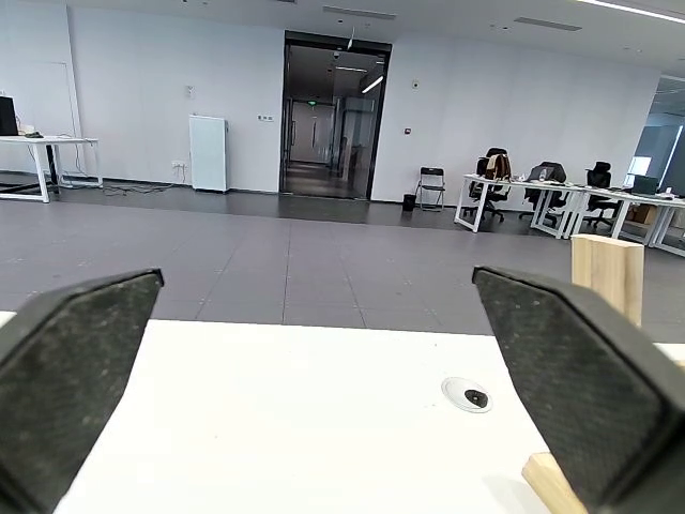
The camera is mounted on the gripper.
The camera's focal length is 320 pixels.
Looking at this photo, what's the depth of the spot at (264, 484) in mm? Its depth is about 286 millimetres.
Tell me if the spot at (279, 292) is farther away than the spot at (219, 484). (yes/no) yes
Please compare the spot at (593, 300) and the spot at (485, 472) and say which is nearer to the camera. Looks like the spot at (593, 300).
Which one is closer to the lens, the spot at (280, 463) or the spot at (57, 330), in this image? The spot at (57, 330), I think.
